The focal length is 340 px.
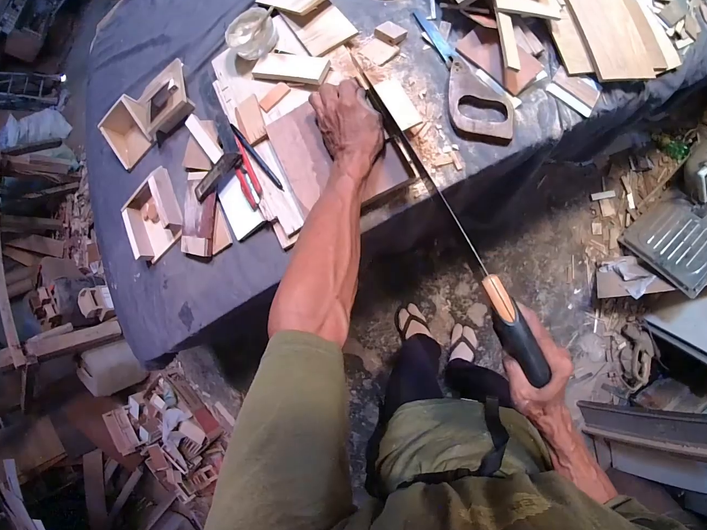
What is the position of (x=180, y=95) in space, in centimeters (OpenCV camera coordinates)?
(-34.6, -31.4, 52.0)

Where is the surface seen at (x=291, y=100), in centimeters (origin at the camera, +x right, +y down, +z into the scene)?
(-10.8, -26.0, 48.6)

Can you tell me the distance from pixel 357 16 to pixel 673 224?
1.334 meters

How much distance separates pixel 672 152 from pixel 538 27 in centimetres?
119.4

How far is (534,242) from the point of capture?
44.57 inches

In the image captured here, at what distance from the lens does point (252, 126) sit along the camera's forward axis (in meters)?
0.495

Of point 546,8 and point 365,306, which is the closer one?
point 546,8

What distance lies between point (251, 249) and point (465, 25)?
21.08 inches

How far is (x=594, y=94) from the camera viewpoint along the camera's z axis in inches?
15.88

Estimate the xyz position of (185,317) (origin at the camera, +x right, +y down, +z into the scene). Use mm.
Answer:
(-324, 98, 578)

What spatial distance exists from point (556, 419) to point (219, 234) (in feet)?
1.865

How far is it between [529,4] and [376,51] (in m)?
0.278

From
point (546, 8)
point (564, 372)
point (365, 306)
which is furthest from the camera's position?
point (365, 306)

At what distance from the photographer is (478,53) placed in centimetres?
43.7

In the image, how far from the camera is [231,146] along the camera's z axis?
48.8cm

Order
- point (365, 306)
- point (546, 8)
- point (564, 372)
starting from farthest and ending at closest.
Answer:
point (365, 306) → point (546, 8) → point (564, 372)

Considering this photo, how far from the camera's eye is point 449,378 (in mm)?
1193

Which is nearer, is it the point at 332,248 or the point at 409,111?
the point at 332,248

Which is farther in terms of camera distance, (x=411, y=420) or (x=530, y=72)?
(x=411, y=420)

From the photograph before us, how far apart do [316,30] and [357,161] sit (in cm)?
30.4

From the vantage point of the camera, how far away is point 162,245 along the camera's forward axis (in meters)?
0.590

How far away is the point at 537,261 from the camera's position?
1134mm

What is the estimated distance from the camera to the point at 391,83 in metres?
0.439
